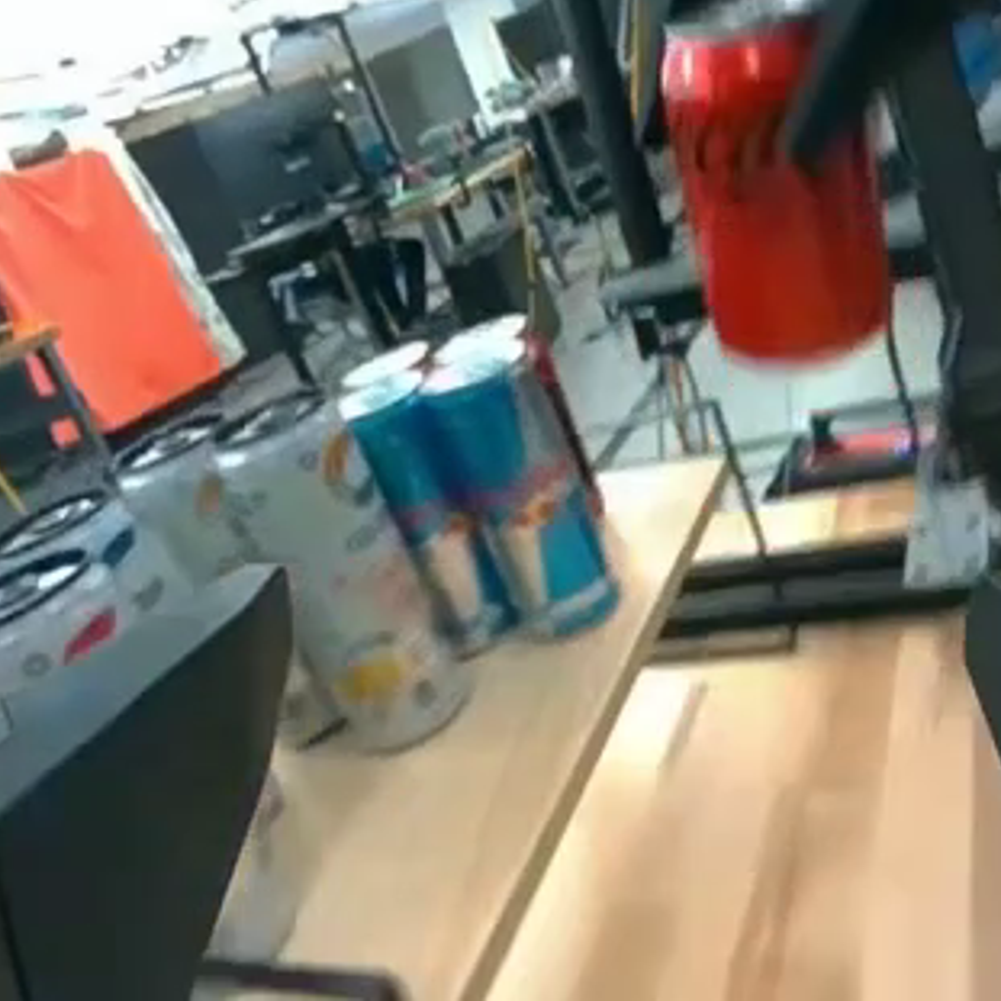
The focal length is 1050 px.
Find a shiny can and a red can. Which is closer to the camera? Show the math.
Shiny can: at (387, 420), depth ≈ 46.8 cm
Red can: at (790, 223), depth ≈ 34.9 cm
Comparison: 34.9 < 46.8
Answer: red can
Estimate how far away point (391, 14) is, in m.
4.809
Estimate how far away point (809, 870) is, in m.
0.503
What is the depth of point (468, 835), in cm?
39.0
